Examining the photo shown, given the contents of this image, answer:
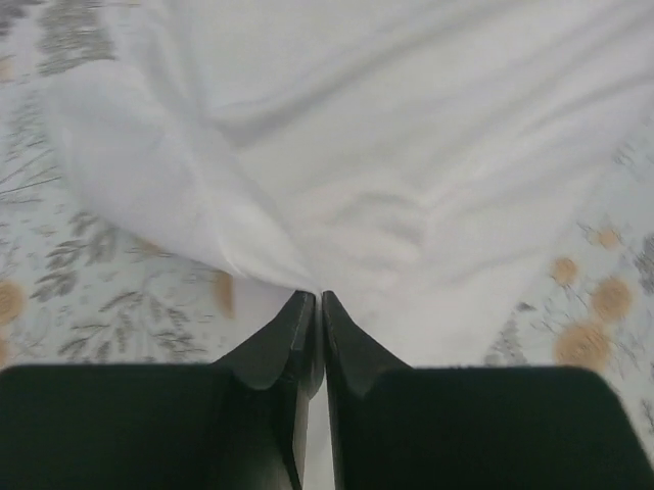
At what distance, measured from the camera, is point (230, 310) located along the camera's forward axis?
27.1 centimetres

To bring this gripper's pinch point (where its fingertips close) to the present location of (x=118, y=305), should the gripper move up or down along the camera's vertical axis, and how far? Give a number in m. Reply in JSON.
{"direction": "down", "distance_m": 0.021}

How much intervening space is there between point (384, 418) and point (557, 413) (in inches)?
0.53

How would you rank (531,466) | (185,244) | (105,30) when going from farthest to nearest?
1. (105,30)
2. (185,244)
3. (531,466)

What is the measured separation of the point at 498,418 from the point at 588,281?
30.1cm

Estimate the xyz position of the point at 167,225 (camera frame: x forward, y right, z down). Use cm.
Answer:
(18.8, -7.1, -1.1)

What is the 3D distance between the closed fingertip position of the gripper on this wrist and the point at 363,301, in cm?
12.8

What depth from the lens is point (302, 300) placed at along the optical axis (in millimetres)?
127

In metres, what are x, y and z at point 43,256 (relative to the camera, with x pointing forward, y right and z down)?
(0.268, -0.186, 0.005)

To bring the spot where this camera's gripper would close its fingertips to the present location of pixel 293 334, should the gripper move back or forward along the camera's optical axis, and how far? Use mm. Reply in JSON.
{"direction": "back", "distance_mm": 52}

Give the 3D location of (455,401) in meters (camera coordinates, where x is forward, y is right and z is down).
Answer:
(0.031, 0.011, 0.012)

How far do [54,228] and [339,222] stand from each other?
19.3cm

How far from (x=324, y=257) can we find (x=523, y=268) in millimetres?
138

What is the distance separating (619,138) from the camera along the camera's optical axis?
0.276 meters

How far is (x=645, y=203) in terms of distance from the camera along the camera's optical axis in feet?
0.908

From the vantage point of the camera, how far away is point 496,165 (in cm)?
27.4

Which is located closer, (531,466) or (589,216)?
(531,466)

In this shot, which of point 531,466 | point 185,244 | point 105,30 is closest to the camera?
point 531,466

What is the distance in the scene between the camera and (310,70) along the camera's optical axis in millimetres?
271

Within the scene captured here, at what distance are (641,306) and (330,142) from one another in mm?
245

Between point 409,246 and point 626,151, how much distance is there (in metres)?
0.167

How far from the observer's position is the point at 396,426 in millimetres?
30

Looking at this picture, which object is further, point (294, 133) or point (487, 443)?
point (294, 133)

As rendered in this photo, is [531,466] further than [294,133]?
No

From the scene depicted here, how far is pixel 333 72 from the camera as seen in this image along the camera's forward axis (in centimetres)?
27.1

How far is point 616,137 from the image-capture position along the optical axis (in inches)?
10.86

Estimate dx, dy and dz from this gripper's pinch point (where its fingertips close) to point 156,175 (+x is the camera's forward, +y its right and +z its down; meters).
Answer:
(0.037, -0.074, -0.052)
